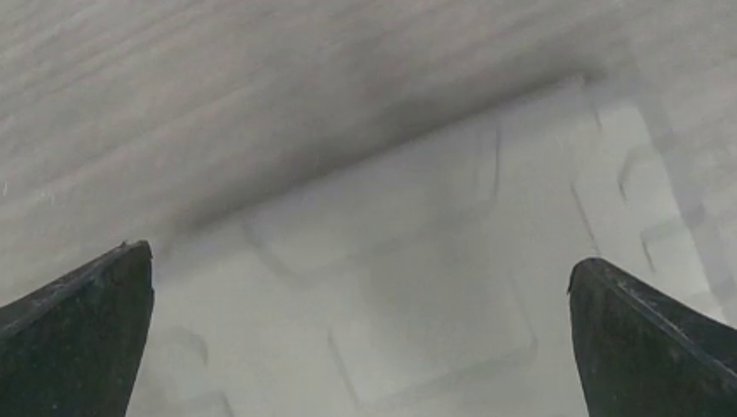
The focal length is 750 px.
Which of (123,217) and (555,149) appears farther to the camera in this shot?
(123,217)

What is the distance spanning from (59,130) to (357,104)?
0.129m

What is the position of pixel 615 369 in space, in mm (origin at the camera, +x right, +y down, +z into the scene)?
(40, 26, 121)

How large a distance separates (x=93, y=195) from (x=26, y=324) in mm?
227

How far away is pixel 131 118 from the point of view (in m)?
0.312

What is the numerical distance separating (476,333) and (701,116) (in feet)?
0.399

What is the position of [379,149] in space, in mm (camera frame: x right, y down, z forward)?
(5, -24, 300)

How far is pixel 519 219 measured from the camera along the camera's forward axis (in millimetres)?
295

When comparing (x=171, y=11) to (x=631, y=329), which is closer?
(x=631, y=329)

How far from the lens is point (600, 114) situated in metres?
0.288

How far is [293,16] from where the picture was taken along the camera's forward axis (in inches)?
11.85

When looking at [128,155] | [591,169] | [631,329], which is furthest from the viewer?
[128,155]

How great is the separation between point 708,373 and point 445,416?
224 mm

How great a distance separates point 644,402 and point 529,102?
0.197 m

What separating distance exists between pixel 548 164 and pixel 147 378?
0.189m

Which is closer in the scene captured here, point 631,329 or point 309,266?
point 631,329

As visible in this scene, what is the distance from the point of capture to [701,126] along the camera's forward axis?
284 millimetres

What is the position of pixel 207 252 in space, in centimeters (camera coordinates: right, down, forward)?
(-6.7, 1.8, 31.1)

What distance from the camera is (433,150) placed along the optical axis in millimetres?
297

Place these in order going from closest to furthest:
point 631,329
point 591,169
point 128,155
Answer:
point 631,329 → point 591,169 → point 128,155

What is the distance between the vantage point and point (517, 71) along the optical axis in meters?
0.291

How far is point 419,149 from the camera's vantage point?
0.977ft

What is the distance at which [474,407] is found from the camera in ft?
0.990
